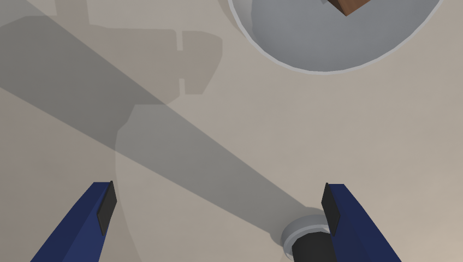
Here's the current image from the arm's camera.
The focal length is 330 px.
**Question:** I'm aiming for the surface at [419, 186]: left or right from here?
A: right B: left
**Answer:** A

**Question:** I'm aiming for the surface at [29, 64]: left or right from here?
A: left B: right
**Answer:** A

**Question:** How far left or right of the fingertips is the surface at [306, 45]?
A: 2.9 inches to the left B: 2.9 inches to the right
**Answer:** B

